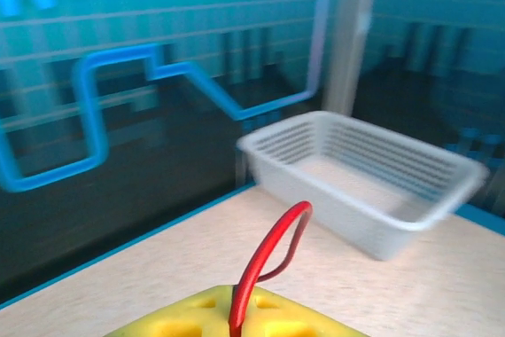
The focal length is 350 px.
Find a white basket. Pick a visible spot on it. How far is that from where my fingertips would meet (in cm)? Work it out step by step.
Where the fingertips would meet: at (235, 305), depth ~ 9.3 cm
White basket: at (379, 185), depth ~ 69.4 cm
Forward = object depth - fingertip depth = 69.4 - 9.3 = 60.1 cm
Right of the fingertips ~ 29.9 cm
Down from the fingertips ~ -2.0 cm
Distance = sqrt(forward**2 + right**2 + down**2) = sqrt(60.1**2 + 29.9**2 + (-2.0)**2) = 67.2 cm
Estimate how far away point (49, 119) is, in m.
0.424
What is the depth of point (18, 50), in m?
0.376
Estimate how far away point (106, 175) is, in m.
0.508
